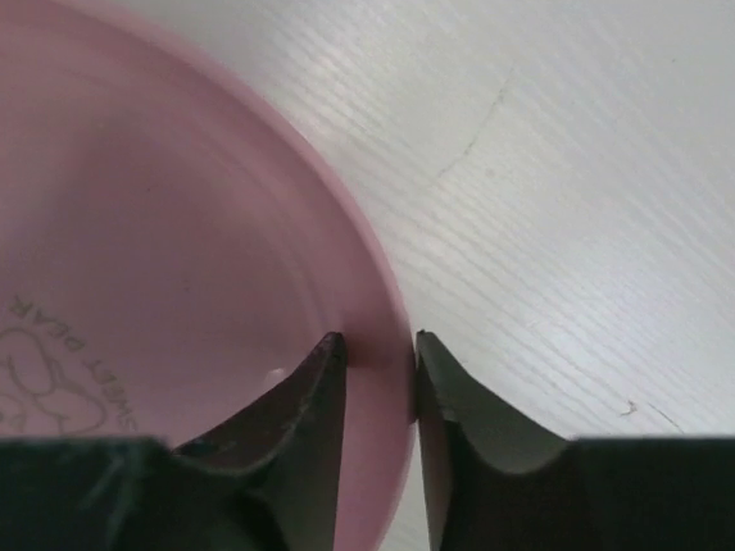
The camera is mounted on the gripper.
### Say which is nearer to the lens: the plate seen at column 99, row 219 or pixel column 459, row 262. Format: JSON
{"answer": "plate seen at column 99, row 219"}

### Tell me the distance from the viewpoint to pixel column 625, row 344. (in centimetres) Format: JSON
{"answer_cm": 18.6}

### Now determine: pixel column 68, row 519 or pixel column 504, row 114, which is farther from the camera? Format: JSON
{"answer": "pixel column 504, row 114"}

